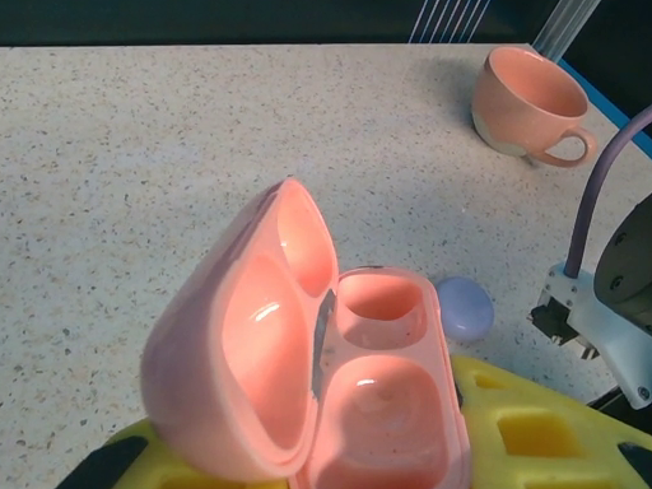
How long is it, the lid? 0.043 m.
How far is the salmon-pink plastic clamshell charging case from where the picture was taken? 0.071 m.
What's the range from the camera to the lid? 0.056 m.
